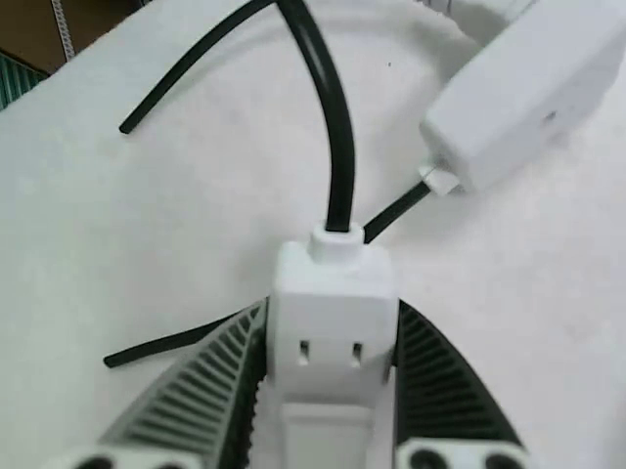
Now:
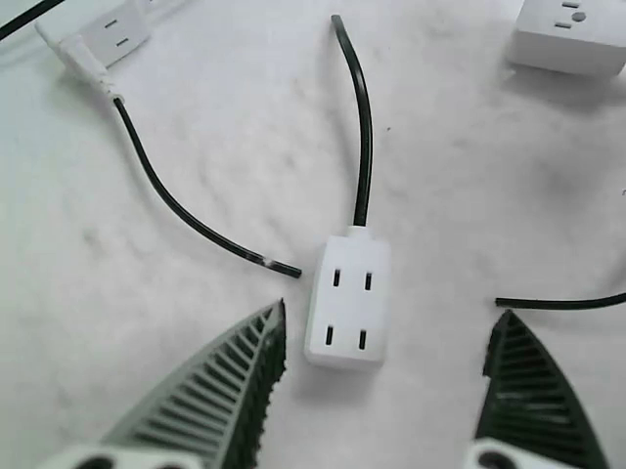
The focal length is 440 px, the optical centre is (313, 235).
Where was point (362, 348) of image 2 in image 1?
moved
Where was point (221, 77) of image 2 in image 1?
out of view
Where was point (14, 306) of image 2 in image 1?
out of view
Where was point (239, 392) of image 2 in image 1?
on the gripper
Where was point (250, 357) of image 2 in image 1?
on the gripper
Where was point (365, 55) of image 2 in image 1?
out of view
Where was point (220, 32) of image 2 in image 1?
out of view
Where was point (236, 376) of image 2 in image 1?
on the gripper
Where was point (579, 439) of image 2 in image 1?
on the gripper
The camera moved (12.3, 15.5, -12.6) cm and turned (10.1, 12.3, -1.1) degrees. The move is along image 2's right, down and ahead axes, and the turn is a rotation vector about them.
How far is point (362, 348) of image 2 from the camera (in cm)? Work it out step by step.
Match in image 1: it moved, so can't triangulate
Depth ≈ 15.7 cm
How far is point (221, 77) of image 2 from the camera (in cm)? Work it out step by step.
Match in image 1: out of view, so can't triangulate
Depth ≈ 23.1 cm
